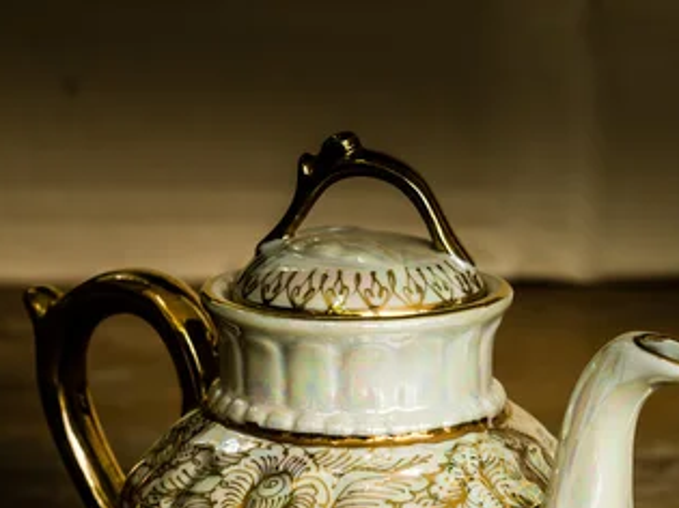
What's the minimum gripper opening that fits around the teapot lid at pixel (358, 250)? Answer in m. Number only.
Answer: 0.065
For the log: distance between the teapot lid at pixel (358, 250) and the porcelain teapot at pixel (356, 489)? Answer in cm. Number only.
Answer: 7.6
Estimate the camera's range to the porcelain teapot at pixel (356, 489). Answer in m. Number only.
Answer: 0.911
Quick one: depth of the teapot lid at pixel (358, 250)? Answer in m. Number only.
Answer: 0.929
